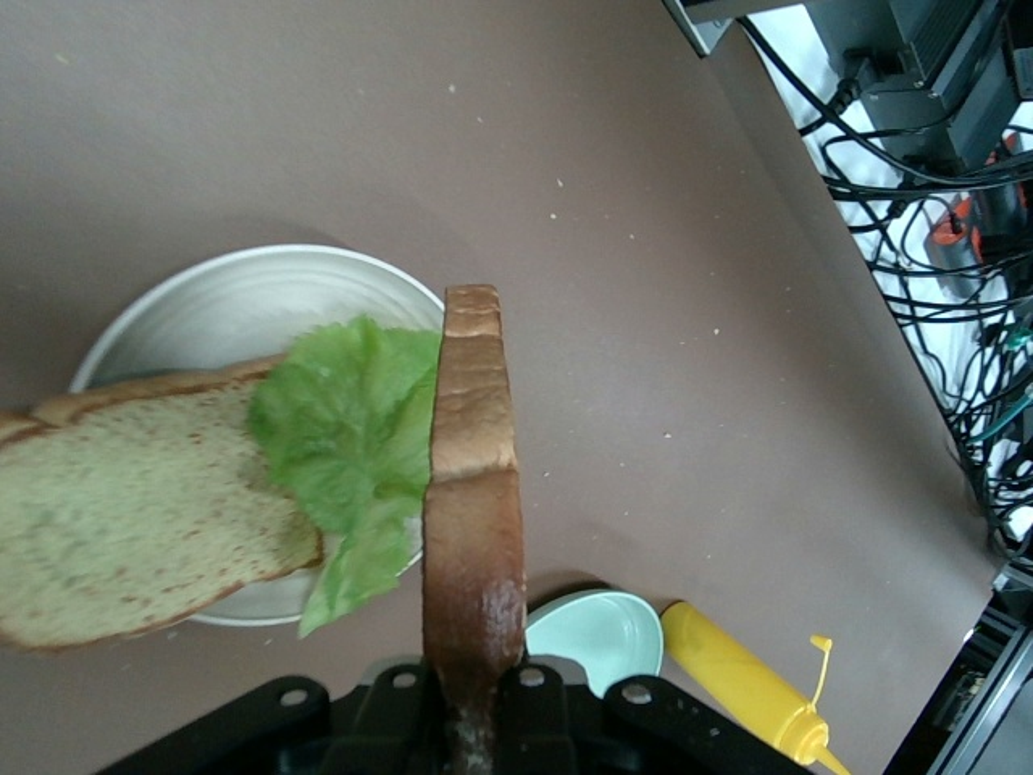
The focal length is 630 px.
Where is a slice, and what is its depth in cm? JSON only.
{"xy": [473, 517], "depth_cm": 12.0}
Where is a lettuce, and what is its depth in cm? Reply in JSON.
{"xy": [349, 452], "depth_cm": 27.3}
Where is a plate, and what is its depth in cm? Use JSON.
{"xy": [241, 297], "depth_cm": 28.1}
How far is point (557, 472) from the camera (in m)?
0.44
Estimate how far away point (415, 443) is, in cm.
26.6
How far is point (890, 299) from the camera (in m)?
0.59
